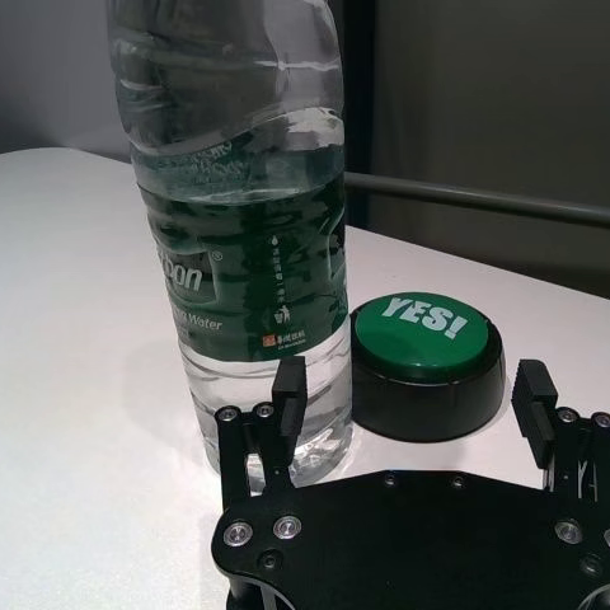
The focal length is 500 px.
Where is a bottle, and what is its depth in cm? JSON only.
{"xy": [229, 85], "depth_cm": 11.9}
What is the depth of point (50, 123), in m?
0.63
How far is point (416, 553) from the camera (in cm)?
9.8
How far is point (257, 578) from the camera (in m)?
0.09
